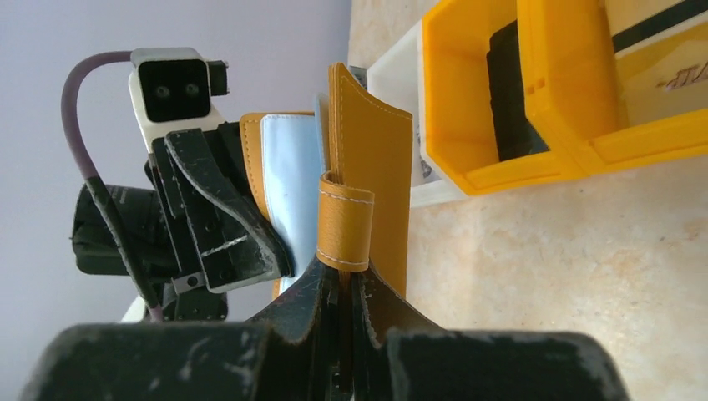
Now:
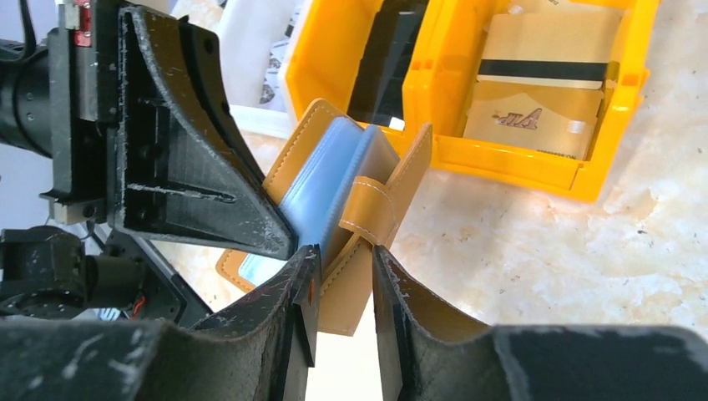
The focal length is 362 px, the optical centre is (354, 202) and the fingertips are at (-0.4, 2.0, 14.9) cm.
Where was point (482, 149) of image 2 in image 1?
[654, 133]
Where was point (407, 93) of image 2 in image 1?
[535, 121]
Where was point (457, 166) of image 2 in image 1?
[633, 161]
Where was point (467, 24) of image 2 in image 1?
[572, 12]
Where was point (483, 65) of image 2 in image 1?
[617, 40]
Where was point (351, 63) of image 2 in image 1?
[483, 108]
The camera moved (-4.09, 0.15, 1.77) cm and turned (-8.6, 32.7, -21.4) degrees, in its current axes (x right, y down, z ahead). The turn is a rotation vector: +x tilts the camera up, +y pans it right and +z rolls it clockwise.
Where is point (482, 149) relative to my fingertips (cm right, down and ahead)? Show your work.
Same point in image 1: (654, 133)
Lens distortion: small
Without the rotation = (654, 133) rotated by (8.6, -32.7, 21.4) degrees = (416, 155)
Parallax in x = 416 - 482 = -66 px
Pixels from centre = 416 - 354 = 62 px
Depth = (focal length * move right - pixels from centre * move ahead) / parallax = (362 * (-4.09) - 62 * 1.77) / (-66) = (-1480.58 - 109.74) / (-66) = -1590.32 / (-66) = 24.1 cm
Right of the camera = (x - centre x) * depth / focal length = (482 - 354) * 24.1 / 362 = 8.5 cm
Down from the camera = (y - centre y) * depth / focal length = (149 - 202) * 24.1 / 362 = -3.5 cm
Offset = (right, down, depth) - fingertips = (8.5, -3.5, 24.1) - (-0.4, 2.0, 14.9) = (8.9, -5.5, 9.2) cm
Between the fingers? no
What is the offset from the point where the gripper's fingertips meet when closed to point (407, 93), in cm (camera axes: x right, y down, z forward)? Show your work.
Same point in image 1: (535, 121)
Lens distortion: small
Without the rotation = (535, 121) rotated by (8.6, -32.7, 21.4) degrees = (346, 105)
Parallax in x = 346 - 407 = -61 px
Pixels from centre = 346 - 354 = -8 px
Depth = (focal length * move right - pixels from centre * move ahead) / parallax = (362 * (-4.09) - (-8) * 1.77) / (-61) = (-1480.58 - (-14.16)) / (-61) = -1466.42 / (-61) = 24.0 cm
Right of the camera = (x - centre x) * depth / focal length = (407 - 354) * 24.0 / 362 = 3.5 cm
Down from the camera = (y - centre y) * depth / focal length = (93 - 202) * 24.0 / 362 = -7.2 cm
Offset = (right, down, depth) - fingertips = (3.5, -7.2, 24.0) - (-0.4, 2.0, 14.9) = (3.9, -9.2, 9.1) cm
Between the fingers? no
